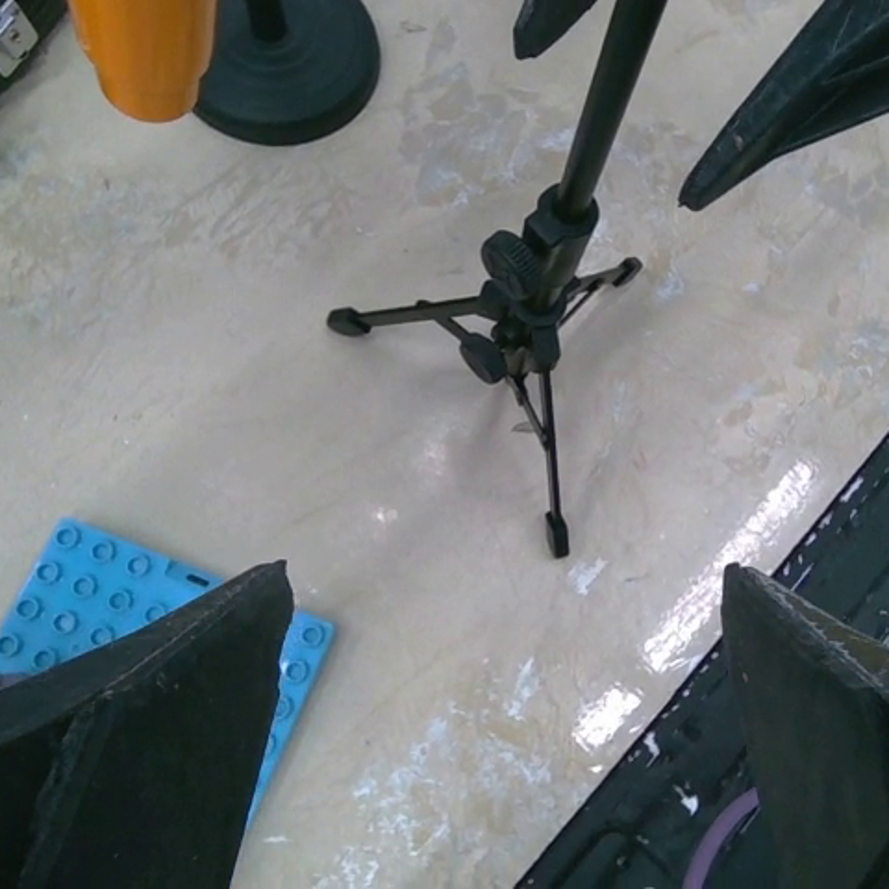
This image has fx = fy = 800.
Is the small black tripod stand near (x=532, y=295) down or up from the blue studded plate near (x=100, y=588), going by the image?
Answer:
up
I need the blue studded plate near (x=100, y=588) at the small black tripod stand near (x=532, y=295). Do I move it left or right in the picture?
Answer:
right
